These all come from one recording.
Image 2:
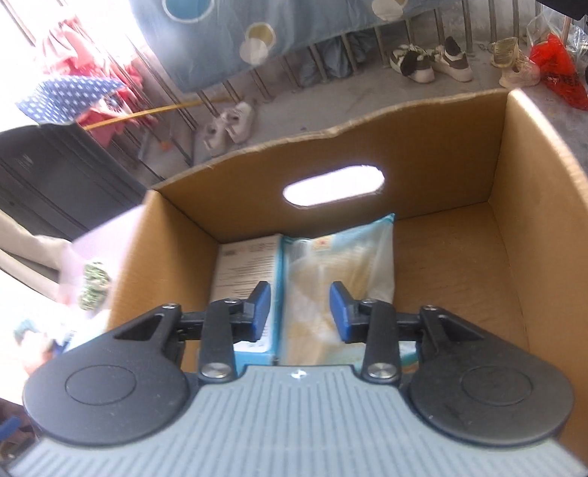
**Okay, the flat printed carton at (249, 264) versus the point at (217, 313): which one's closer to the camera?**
the point at (217, 313)

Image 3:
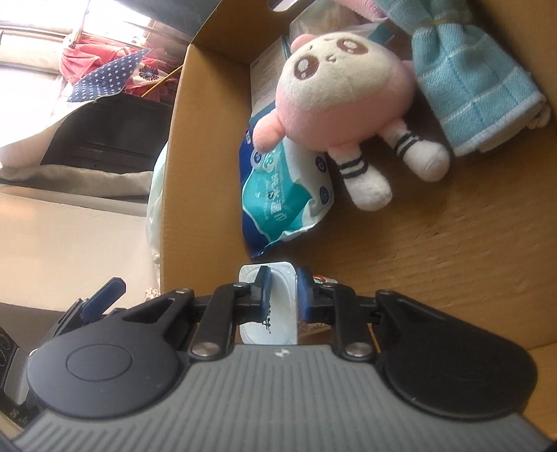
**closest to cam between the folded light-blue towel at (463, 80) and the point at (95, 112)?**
the folded light-blue towel at (463, 80)

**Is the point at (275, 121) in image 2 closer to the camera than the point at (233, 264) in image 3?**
no

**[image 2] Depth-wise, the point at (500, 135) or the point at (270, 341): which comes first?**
the point at (500, 135)

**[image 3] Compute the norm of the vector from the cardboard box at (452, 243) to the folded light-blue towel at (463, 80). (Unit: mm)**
102 mm

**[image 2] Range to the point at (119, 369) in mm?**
53 mm

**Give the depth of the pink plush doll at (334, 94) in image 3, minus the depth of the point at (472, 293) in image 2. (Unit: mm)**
-39 mm

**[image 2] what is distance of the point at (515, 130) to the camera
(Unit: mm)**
123 mm

